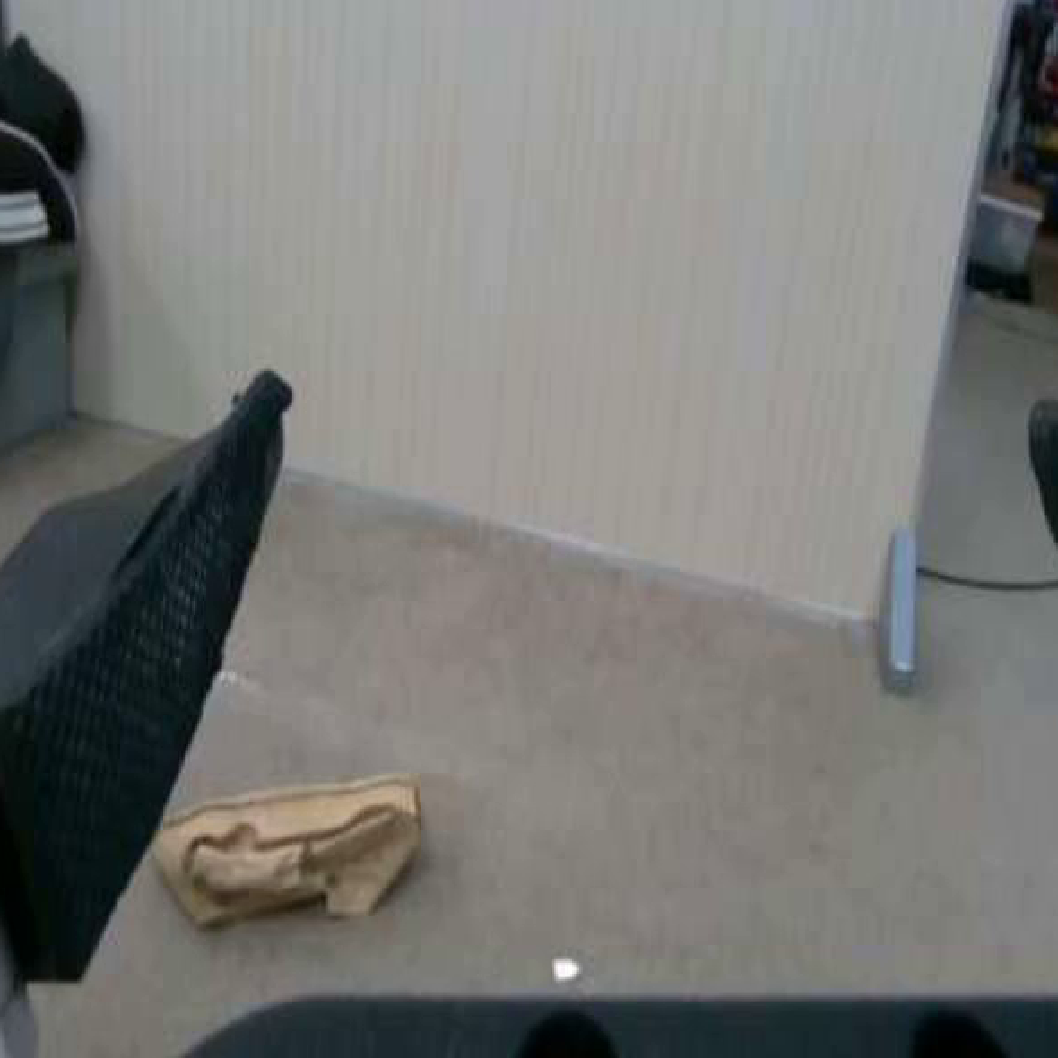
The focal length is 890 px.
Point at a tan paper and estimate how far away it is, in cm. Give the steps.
Location: (289, 849)
Endpoints: (156, 871), (422, 840)
Size in pixels = √((422 − 156)² + (871 − 840)²) = 268 px
Real size ≈ 18.9 cm
Distance = focal length × real size ÷ size in pixels = 890 × 18.9 ÷ 268 = 62.8 cm
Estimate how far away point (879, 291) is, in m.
1.083
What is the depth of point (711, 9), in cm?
104.7
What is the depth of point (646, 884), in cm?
73.2
